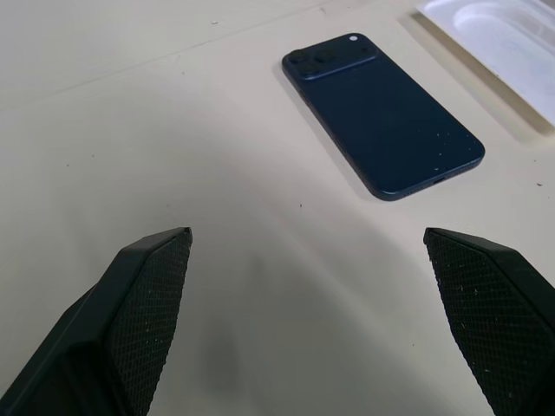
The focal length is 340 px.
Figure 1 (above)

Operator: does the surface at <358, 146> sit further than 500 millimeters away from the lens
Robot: no
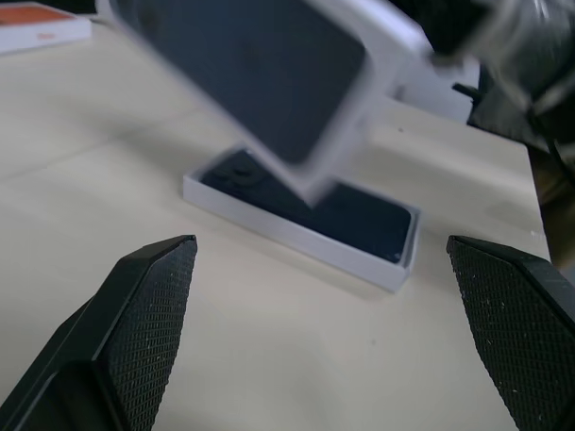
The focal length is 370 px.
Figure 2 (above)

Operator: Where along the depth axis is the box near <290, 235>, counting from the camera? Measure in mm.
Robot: About 258 millimeters from the camera.
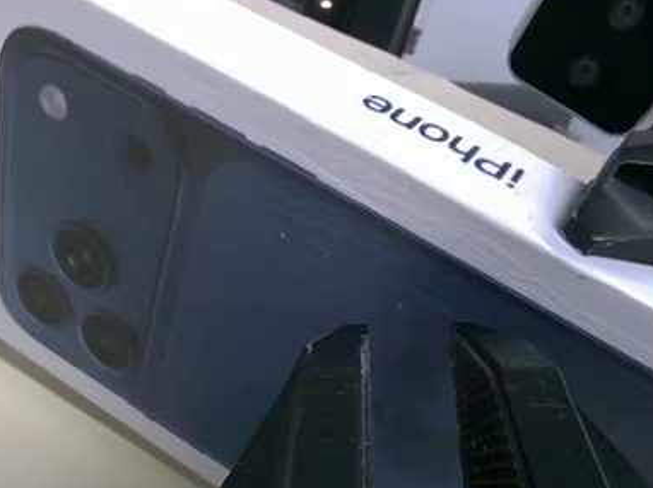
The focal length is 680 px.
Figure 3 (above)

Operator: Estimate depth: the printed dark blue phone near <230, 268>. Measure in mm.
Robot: Around 134 millimeters.
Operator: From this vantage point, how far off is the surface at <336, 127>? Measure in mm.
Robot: I'd estimate 113 millimeters.
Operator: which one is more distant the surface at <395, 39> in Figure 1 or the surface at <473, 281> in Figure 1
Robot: The surface at <395, 39> in Figure 1 is farther.
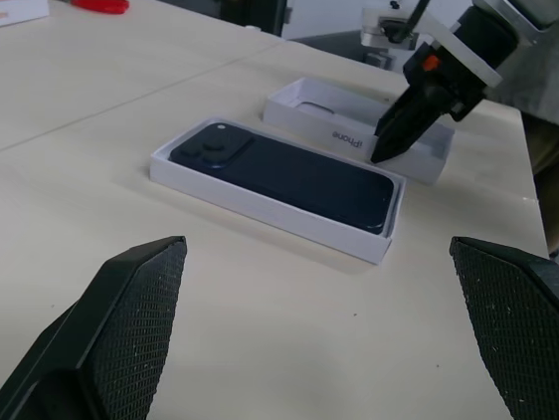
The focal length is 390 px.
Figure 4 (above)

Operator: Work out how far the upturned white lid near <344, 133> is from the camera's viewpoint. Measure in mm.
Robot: It's roughly 372 millimeters from the lens.
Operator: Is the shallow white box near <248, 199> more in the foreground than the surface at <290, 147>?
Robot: yes
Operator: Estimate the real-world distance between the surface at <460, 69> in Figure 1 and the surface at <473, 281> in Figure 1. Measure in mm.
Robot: Around 230 millimeters.
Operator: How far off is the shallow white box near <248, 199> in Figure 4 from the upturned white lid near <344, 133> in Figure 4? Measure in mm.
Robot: Roughly 155 millimeters in a straight line.
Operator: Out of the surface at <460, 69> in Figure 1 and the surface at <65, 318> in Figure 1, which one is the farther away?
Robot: I think the surface at <460, 69> in Figure 1.
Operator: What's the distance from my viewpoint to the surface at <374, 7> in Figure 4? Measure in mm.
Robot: Roughly 305 millimeters.
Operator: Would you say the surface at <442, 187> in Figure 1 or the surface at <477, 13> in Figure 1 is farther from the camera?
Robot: I think the surface at <477, 13> in Figure 1.
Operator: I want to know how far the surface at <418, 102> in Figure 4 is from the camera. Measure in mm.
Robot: Close to 319 millimeters.
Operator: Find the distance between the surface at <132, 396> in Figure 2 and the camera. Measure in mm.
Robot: It's about 64 millimeters away.
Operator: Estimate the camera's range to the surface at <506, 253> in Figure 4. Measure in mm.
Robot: Somewhere near 81 millimeters.
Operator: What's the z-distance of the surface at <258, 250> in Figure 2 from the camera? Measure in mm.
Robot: Its depth is about 254 millimeters.
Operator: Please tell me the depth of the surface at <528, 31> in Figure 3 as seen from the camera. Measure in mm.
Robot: Its depth is about 189 millimeters.
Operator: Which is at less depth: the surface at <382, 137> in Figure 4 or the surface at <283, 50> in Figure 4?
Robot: The surface at <382, 137> in Figure 4 is nearer.
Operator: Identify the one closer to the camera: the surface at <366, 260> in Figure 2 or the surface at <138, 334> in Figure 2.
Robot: The surface at <138, 334> in Figure 2 sits closer.
